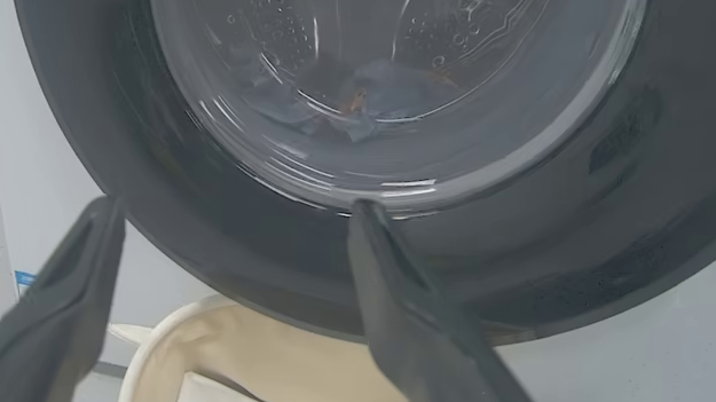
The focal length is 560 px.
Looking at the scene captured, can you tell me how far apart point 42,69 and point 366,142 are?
0.842 ft

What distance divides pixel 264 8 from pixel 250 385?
13.60 inches

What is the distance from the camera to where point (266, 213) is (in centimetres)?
44.6

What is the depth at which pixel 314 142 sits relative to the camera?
46.3 cm

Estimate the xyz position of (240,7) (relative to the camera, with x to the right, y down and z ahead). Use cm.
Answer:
(-8.9, -14.7, 41.0)

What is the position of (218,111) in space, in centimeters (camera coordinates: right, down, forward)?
(-11.3, -7.1, 44.1)

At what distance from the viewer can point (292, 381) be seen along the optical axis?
0.546 metres

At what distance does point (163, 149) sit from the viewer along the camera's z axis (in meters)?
0.417

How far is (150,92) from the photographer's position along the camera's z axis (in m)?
0.402

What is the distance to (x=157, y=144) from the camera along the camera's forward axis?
413mm

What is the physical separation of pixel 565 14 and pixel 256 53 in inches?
8.68

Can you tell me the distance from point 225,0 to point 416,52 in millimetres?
150

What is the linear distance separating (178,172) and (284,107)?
0.102 metres

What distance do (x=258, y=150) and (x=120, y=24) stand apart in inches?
5.78

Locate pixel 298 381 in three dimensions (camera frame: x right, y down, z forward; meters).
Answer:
(-0.059, 0.172, 0.547)

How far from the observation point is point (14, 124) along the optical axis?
44.0cm

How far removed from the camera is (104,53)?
1.228ft

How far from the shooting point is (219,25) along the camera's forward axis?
1.359ft
